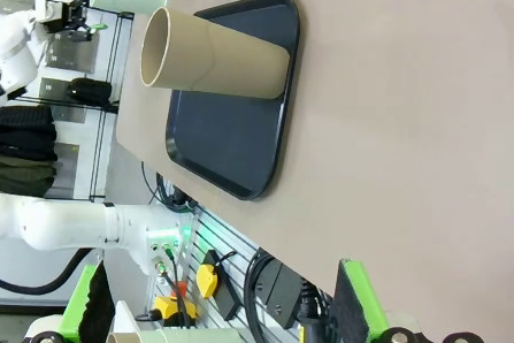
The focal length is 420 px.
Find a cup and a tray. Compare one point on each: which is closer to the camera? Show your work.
Cup: at (191, 53), depth ≈ 40.2 cm
Tray: at (224, 137), depth ≈ 59.7 cm
Depths: 40.2 < 59.7
Closer to the camera: cup
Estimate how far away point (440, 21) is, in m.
0.30
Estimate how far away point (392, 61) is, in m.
0.34
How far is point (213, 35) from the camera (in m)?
0.42
